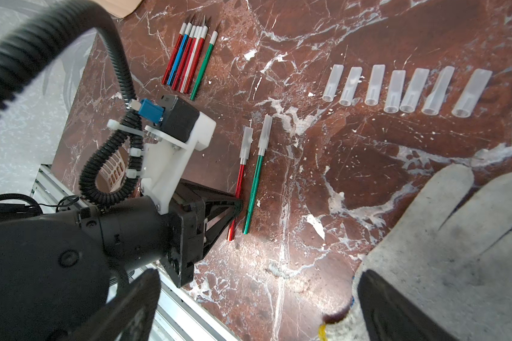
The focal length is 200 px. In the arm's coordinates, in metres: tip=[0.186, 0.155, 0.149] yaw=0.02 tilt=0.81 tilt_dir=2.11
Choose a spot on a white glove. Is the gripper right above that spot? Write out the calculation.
White glove: pixel (475, 246)
Where the gripper would land: (319, 239)
Offset right in the image: about 0.122 m
Offset up in the image: about 0.004 m
Image right, in the arm's axes = (cos(yaw), sin(yaw)) = (cos(0.02), sin(0.02)) = (1.000, 0.020)
Image up, in the arm's axes = (-sin(yaw), cos(yaw)) = (-0.020, 1.000)
Move = offset right * image right + offset up * image up = 0.122 * (1.000, 0.020) + 0.004 * (-0.020, 1.000) = (0.122, 0.006) m
Goal = tip + move = (0.186, 0.155) + (0.122, 0.006) = (0.308, 0.161) m
Length of the move = sqrt(0.122^2 + 0.006^2) = 0.122 m
Lined up (within 0.02 m)? 0.122 >= 0.02, so no
